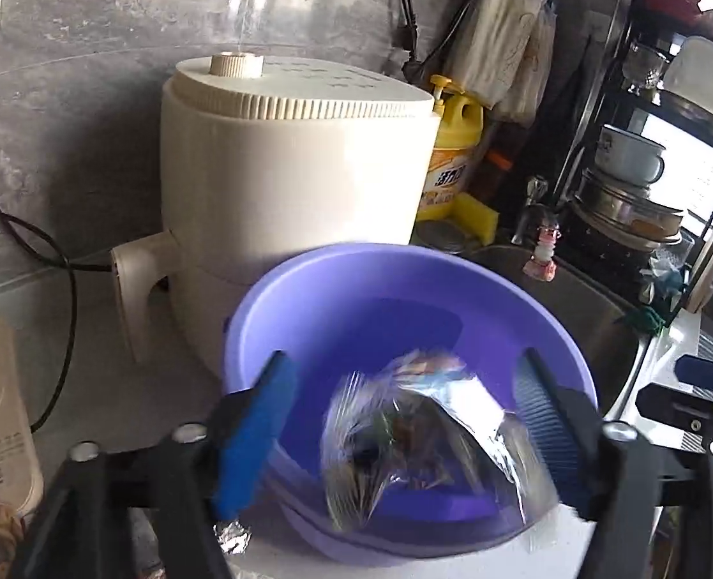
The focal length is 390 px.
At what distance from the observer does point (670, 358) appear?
45.8 centimetres

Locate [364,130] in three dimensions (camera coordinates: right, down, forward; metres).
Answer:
(0.003, -0.094, 0.220)

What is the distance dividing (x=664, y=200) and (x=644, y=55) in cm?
26.6

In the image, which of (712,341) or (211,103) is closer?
(211,103)

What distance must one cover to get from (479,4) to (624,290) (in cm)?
52.3

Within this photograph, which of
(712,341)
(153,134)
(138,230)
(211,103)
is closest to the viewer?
(211,103)

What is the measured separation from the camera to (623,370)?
459mm

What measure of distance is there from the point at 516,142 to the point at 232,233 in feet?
2.03

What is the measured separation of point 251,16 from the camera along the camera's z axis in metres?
0.33

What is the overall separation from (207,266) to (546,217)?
47.8 cm

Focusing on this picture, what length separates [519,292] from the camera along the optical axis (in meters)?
0.24

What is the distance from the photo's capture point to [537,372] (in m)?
0.10

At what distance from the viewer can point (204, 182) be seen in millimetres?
221

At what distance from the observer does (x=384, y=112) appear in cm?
22.5

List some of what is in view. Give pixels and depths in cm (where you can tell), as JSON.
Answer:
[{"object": "purple bucket", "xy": [302, 319], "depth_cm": 24.6}, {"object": "crinkled foil wrapper", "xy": [423, 440]}]

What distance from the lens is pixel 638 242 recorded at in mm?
536

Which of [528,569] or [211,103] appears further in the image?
[528,569]

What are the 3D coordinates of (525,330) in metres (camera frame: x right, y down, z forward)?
(0.109, 0.028, 0.237)
